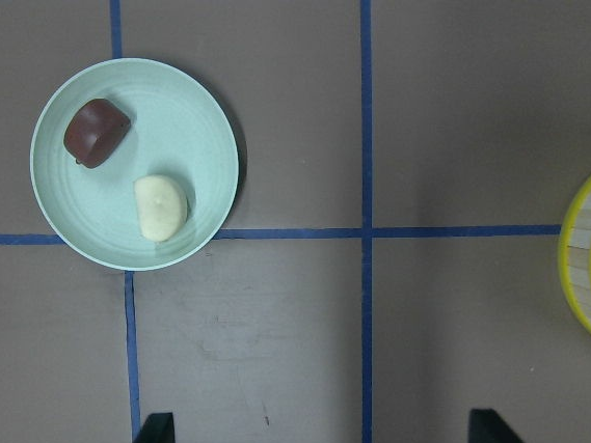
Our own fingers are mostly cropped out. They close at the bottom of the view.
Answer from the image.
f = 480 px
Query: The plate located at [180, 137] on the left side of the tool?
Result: Yes.
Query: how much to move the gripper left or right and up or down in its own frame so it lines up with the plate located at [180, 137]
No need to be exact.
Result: 4 inches to the left, 5 inches up.
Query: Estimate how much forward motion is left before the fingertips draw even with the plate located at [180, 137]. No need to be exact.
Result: Approx. 13 inches.
